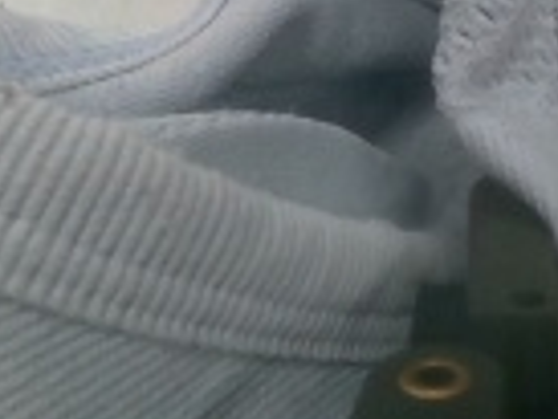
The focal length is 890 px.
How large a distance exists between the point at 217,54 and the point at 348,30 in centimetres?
2.0

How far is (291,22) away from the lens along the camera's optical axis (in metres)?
0.118

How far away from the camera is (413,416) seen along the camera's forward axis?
0.220 ft

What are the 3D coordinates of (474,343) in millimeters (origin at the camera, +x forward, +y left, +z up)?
(77, -17, -12)

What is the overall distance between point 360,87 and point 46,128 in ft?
0.192

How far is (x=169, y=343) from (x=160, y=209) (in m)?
0.014

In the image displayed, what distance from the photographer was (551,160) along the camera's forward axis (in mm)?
93

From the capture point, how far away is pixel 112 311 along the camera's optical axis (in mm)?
89

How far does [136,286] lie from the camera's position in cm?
8.9

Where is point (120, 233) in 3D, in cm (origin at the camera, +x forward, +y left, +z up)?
(8.7, 1.4, -0.2)

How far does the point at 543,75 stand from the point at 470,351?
0.037 meters

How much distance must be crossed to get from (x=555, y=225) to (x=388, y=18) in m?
0.046

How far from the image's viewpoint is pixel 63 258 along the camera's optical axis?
86mm

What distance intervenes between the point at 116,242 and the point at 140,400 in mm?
17

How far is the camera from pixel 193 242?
9.0 cm

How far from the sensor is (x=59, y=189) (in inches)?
3.34

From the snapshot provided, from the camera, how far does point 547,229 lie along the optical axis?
0.090m

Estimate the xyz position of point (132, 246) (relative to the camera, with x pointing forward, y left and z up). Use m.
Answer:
(0.088, 0.013, -0.003)
